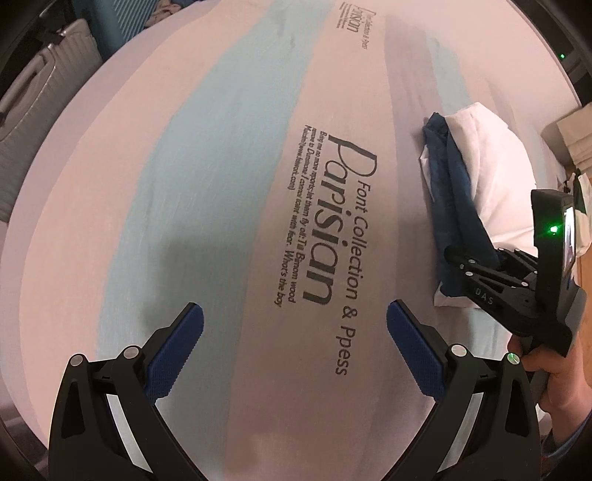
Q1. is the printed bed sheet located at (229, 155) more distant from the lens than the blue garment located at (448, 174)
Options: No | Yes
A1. No

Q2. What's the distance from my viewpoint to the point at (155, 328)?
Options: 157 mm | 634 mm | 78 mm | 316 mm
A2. 157 mm

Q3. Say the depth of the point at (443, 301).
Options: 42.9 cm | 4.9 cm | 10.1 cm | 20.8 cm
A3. 20.8 cm

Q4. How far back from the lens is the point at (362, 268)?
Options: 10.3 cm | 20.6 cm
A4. 20.6 cm

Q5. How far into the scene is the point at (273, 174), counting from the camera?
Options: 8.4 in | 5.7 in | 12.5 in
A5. 8.4 in

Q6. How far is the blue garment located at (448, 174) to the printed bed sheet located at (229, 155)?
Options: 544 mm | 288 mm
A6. 288 mm

